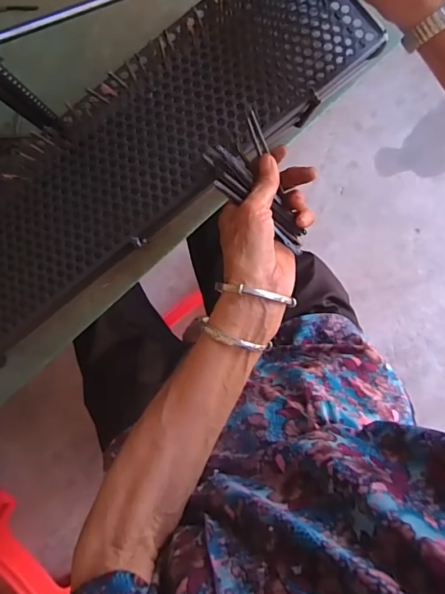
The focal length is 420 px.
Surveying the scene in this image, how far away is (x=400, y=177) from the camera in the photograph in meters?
1.11

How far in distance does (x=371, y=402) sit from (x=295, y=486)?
156 mm

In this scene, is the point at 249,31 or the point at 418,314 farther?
the point at 418,314

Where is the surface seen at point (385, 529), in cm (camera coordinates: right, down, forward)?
(8.9, 12.7, 27.8)

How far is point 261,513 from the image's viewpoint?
1.027 ft

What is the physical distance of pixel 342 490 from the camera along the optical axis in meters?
0.32

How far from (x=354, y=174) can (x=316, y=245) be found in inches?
8.42

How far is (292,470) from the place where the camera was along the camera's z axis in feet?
1.18

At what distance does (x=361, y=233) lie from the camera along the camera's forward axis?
3.754ft

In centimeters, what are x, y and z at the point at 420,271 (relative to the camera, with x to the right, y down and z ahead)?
(49.6, -8.1, 115.7)

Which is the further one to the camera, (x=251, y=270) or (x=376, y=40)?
(x=376, y=40)

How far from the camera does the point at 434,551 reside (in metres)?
0.26

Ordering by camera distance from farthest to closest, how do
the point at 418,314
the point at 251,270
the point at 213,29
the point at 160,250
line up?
the point at 418,314 → the point at 160,250 → the point at 213,29 → the point at 251,270

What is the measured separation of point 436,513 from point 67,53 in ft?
1.79

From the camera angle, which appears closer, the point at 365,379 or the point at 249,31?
the point at 249,31

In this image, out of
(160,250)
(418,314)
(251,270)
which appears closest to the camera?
(251,270)

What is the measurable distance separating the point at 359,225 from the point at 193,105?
851 millimetres

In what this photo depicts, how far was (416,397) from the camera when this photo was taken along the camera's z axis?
125.7 cm

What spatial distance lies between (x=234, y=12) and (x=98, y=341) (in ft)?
1.32

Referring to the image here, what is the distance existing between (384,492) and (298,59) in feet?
1.16

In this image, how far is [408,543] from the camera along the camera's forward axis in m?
0.27

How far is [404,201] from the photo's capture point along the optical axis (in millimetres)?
1123

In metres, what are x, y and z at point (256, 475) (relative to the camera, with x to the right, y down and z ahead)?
(0.024, 0.140, 0.380)
